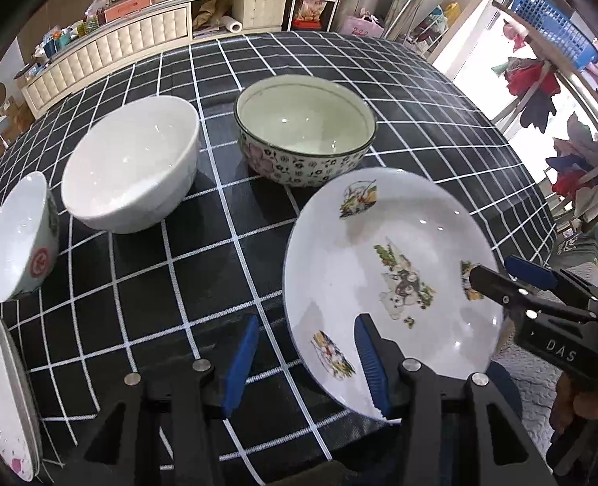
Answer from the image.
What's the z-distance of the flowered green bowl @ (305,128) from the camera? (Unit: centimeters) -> About 19.4 cm
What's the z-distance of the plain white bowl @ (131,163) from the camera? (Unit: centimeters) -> About 15.3 cm
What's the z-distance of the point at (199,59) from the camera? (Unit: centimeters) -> About 25.8 cm
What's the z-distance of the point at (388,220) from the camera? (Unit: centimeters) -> About 17.6 cm
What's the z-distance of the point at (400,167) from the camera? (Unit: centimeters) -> About 21.4 cm
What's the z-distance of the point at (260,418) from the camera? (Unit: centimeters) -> About 11.7 cm
